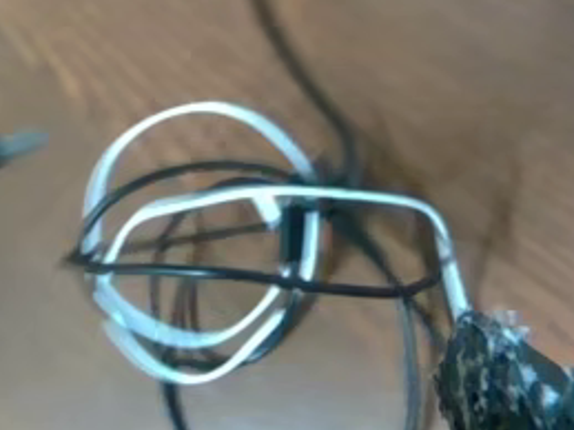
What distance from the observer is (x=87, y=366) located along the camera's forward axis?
1.294ft

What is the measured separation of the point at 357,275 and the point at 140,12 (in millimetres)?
229

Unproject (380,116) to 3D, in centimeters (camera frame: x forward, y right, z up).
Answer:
(38.3, 4.7, 5.2)

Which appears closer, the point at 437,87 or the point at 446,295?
the point at 446,295

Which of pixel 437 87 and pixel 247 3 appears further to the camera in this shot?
pixel 247 3

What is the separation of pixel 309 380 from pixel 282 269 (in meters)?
0.06

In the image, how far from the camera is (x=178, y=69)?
435mm

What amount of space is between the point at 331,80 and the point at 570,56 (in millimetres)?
117

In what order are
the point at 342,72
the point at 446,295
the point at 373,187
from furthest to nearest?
the point at 342,72 > the point at 373,187 > the point at 446,295

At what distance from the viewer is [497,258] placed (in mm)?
345

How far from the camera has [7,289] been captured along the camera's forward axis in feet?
1.40

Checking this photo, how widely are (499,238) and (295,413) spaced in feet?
0.41

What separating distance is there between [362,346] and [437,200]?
0.08 m

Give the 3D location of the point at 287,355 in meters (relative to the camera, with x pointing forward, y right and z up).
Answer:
(0.361, -0.001, -0.067)

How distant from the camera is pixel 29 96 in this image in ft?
1.54

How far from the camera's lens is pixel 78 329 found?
0.40 metres

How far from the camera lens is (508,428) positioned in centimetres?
8.2

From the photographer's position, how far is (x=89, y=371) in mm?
393

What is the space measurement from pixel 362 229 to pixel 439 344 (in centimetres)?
6.5

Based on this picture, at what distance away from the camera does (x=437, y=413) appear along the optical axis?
333mm

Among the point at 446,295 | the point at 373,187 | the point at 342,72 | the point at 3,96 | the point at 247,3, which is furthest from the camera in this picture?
the point at 3,96

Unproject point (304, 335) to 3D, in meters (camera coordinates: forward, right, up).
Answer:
(0.361, 0.007, -0.058)

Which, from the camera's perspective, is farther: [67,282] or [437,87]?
[67,282]
